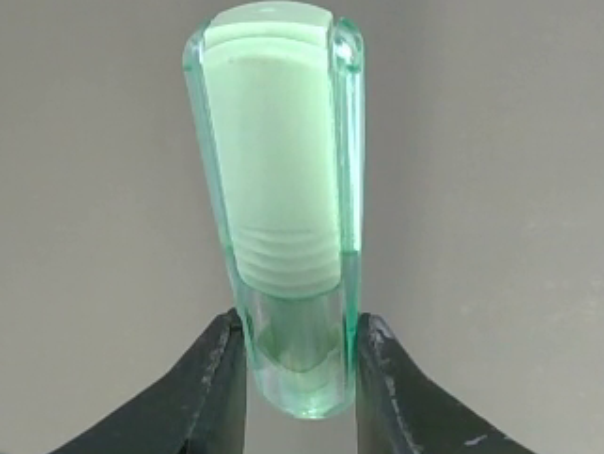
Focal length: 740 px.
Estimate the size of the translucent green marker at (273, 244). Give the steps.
True size: about 7.9 cm
Endpoints: (273, 2), (273, 404)
Apparent size = 404 - 2 = 402 px
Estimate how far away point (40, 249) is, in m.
0.292
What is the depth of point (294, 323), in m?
0.139
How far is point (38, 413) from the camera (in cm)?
31.3
